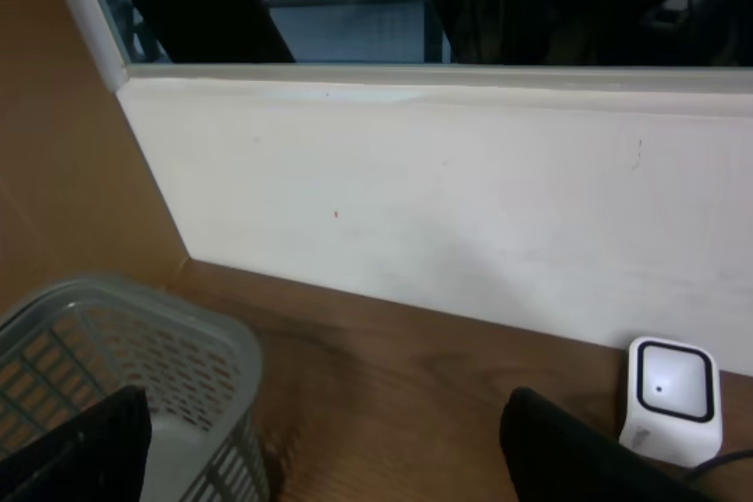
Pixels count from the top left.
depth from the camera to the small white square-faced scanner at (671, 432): 49.6 cm
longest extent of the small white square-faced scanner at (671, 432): 13.7 cm
